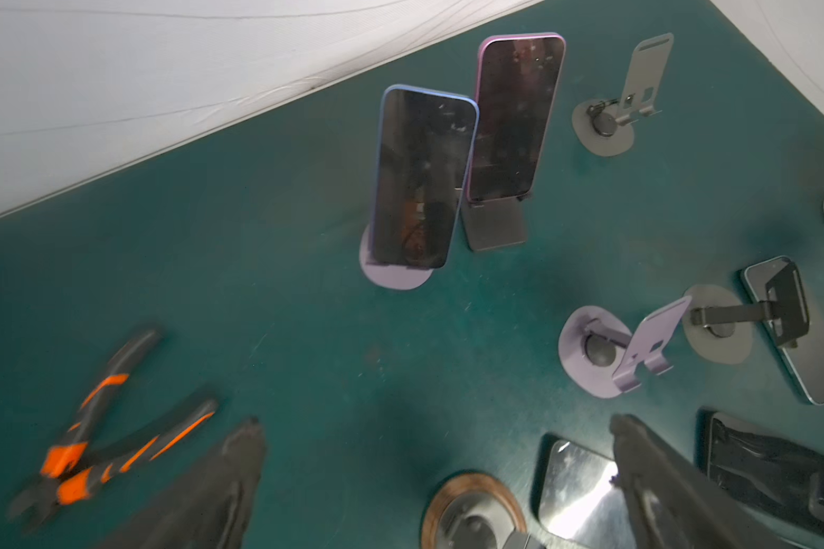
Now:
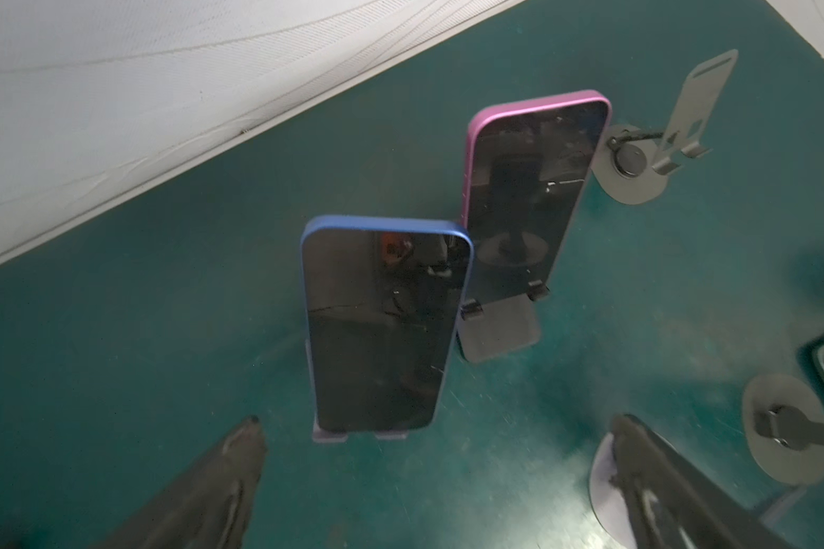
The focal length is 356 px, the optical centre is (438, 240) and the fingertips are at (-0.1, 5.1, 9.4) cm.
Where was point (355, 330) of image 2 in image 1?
[400, 169]
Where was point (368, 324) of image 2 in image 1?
[413, 162]
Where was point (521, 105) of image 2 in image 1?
[509, 36]
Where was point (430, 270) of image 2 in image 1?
[452, 126]
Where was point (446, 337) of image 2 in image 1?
[454, 195]
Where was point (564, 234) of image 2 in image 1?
[541, 143]
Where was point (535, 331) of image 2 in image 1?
[523, 234]
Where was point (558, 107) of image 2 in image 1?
[531, 39]
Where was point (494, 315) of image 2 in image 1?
[493, 215]
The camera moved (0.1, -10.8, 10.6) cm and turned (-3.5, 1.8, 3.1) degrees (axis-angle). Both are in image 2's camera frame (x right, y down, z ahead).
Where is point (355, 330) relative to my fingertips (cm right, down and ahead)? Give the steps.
Same point in image 1: (400, 169)
Lens distortion: small, but non-square pixels can throw off triangulation
Depth by eye ≈ 16.7 cm
Right of the camera ≈ -3.9 cm
Down from the camera ≈ 4.0 cm
From the fingertips = (right, down, depth) − fingertips = (-3.9, 4.0, 16.7) − (-0.1, 5.1, 9.4) = (-3.8, -1.1, 7.3) cm
If I closed now, would that point be between the fingertips? no
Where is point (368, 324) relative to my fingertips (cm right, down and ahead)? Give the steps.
Same point in image 1: (413, 162)
Lens distortion: small, but non-square pixels can throw off triangulation
Depth by eye ≈ 16.6 cm
Right of the camera ≈ -3.2 cm
Down from the camera ≈ 3.7 cm
From the fingertips = (right, down, depth) − fingertips = (-3.2, 3.7, 16.6) − (-0.1, 5.1, 9.4) = (-3.1, -1.4, 7.2) cm
If I closed now, would that point be between the fingertips? no
